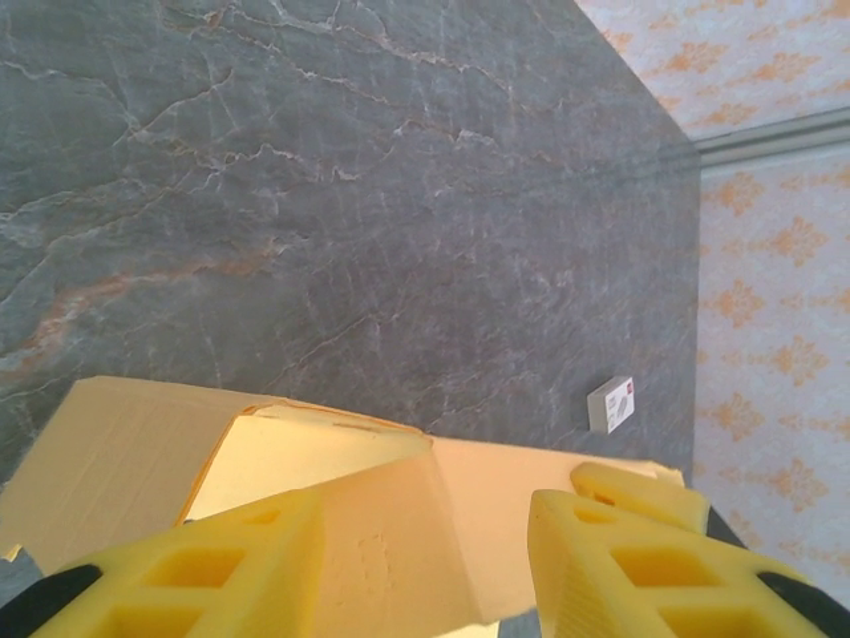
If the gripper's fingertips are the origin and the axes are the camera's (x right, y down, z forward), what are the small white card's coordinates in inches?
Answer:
(6.0, 1.2, 12.4)
